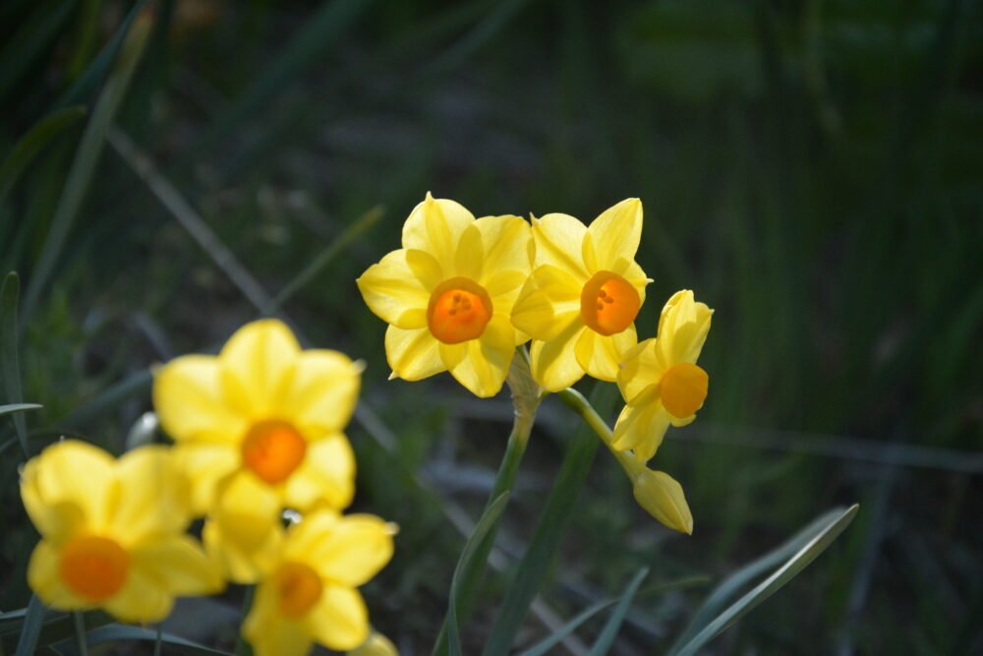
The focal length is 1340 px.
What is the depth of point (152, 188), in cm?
59.0
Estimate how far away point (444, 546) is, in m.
0.527
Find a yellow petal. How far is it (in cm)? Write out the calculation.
Pixel: (342, 546)
Edge pixels: (289, 541), (391, 551)
Size in the image = sqrt((391 - 289)^2 + (551 - 541)^2) = 102 px
True size ≈ 2.0 cm
Depth = focal length * true size / size in the image = 1340 * 2.0 / 102 = 26.3 cm
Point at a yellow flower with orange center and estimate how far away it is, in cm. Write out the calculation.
Pixel: (260, 436)
Edge pixels: (242, 581), (273, 320)
Size in the image = sqrt((273 - 242)^2 + (581 - 320)^2) = 263 px
True size ≈ 4.9 cm
Depth = focal length * true size / size in the image = 1340 * 4.9 / 263 = 25.0 cm
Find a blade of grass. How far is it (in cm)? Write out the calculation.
Pixel: (86, 158)
Edge pixels: (21, 324), (147, 14)
Size in the image = sqrt((147 - 21)^2 + (324 - 14)^2) = 335 px
True size ≈ 11.3 cm
Depth = focal length * true size / size in the image = 1340 * 11.3 / 335 = 45.2 cm
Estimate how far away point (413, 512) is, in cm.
53.3
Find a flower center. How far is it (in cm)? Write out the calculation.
Pixel: (93, 566)
Edge pixels: (61, 554), (125, 579)
Size in the image = sqrt((125 - 61)^2 + (579 - 554)^2) = 69 px
True size ≈ 1.3 cm
Depth = focal length * true size / size in the image = 1340 * 1.3 / 69 = 25.2 cm
